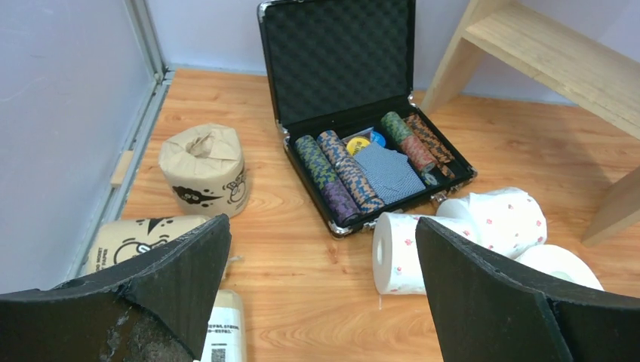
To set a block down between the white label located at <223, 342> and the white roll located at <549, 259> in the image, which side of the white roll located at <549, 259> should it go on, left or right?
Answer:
Left
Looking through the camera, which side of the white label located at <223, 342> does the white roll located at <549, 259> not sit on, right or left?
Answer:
Left
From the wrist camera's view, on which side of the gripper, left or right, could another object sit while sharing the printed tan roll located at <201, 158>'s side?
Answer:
Left
